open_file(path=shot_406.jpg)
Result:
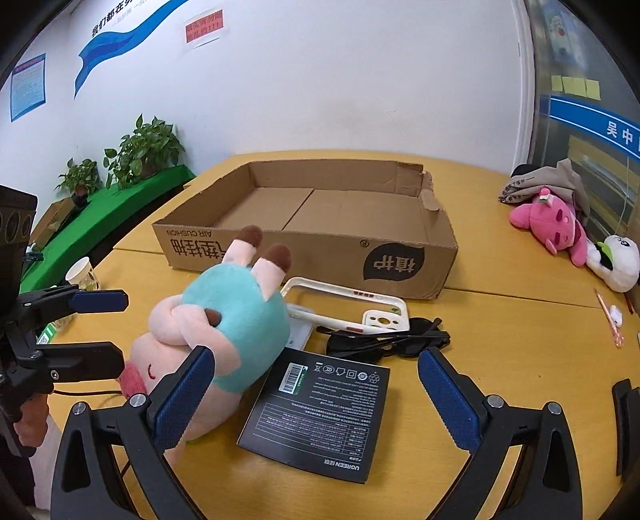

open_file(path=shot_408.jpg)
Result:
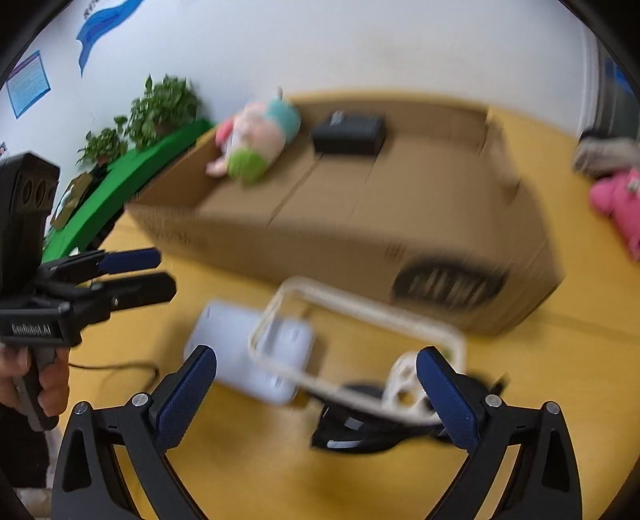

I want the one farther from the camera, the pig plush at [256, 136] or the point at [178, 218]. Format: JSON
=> {"estimate": "pig plush at [256, 136]"}
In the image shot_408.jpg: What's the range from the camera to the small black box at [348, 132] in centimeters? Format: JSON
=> {"estimate_cm": 30.6}
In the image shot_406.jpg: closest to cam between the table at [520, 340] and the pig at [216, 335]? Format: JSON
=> {"estimate": "pig"}
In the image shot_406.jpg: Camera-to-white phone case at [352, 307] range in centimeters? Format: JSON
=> {"estimate_cm": 29.8}
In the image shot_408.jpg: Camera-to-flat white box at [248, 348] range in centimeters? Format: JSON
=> {"estimate_cm": 16.2}
